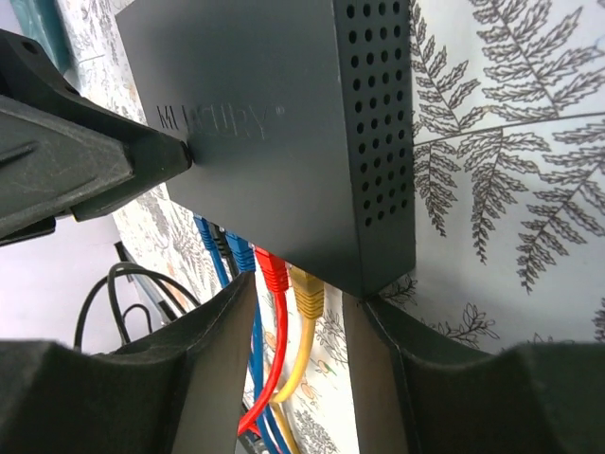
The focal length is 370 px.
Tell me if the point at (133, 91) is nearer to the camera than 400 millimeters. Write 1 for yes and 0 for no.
1

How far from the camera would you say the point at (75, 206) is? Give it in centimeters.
about 18.8 centimeters

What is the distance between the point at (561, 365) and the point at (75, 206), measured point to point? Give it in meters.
about 0.210 meters

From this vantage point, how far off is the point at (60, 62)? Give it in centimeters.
about 43.2 centimeters

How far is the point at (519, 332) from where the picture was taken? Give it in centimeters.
about 9.9 centimeters

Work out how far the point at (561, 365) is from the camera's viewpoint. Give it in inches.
about 1.3 inches

